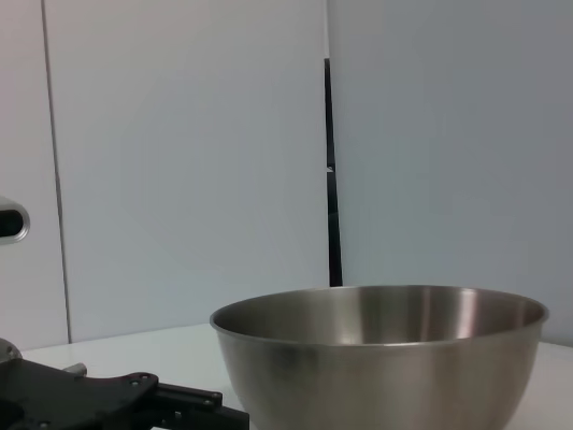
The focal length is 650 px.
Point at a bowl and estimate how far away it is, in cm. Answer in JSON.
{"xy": [371, 378], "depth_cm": 38.2}
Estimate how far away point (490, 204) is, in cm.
77.7
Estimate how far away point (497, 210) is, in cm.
77.0
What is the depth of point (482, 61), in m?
0.760
